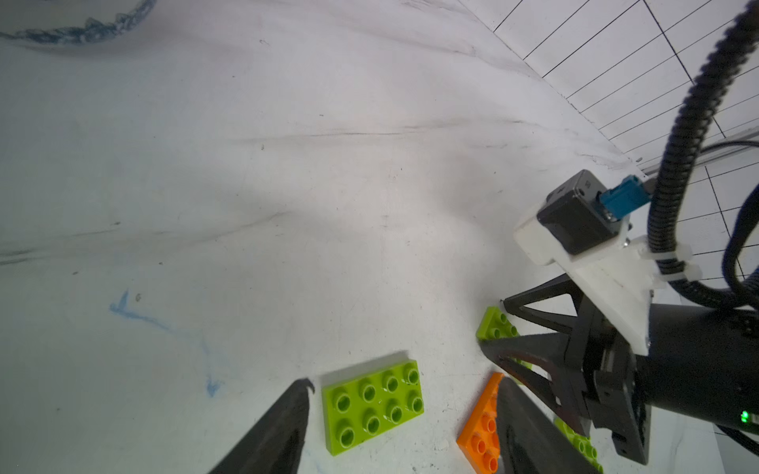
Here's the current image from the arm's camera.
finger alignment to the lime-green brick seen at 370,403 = left 1.1 centimeters / down 6.7 centimeters
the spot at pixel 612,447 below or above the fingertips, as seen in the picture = below
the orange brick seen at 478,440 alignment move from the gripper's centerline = right 6.5 centimeters / down 12.1 centimeters
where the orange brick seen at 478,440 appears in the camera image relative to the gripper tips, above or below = below
